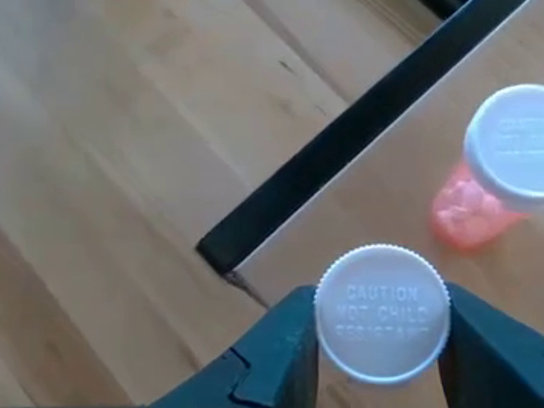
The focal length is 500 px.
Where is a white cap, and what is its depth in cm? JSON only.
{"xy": [380, 296], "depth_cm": 9.5}
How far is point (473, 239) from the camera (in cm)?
15.6
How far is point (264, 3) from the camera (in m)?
0.358
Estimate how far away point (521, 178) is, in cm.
10.3
